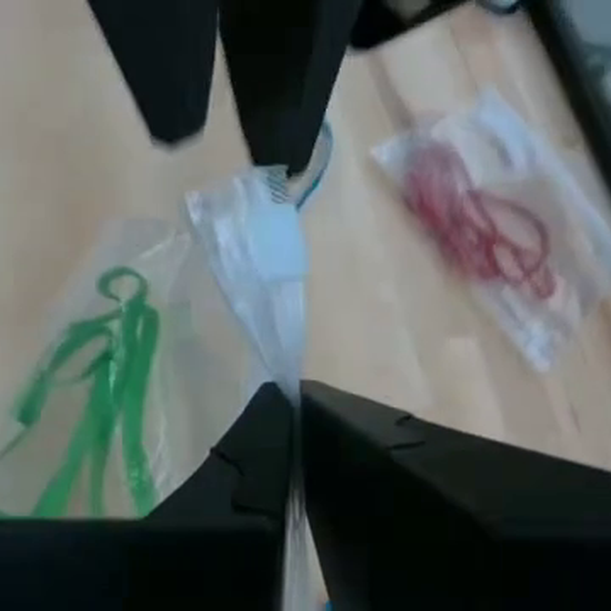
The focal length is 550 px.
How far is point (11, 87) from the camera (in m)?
0.257
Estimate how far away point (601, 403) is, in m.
0.333
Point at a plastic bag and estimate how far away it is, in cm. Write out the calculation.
Location: (496, 201)
Endpoints: (434, 123), (585, 312)
Size in pixels = sqrt((585 - 434)^2 + (312 - 123)^2) = 242 px
True size ≈ 15.8 cm
Distance from the camera = focal length * true size / size in pixels = 550 * 15.8 / 242 = 35.9 cm
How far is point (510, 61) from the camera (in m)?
0.429
